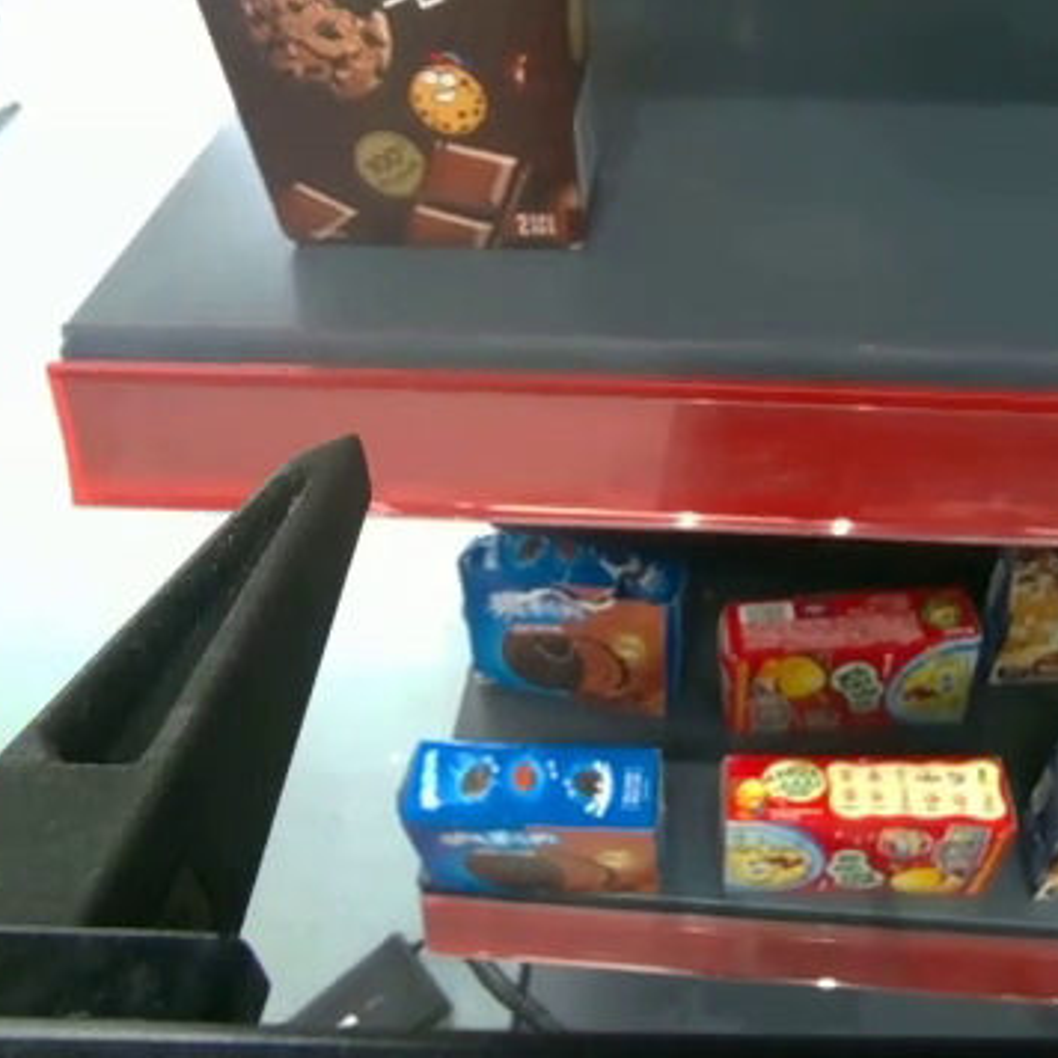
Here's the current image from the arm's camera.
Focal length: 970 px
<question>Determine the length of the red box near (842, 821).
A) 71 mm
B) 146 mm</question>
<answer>B</answer>
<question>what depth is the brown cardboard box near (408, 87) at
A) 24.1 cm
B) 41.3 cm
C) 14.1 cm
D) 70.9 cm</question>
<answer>A</answer>
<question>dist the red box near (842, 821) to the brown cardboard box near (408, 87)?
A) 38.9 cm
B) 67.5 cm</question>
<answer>A</answer>
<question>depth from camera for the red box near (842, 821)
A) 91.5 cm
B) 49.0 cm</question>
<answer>B</answer>
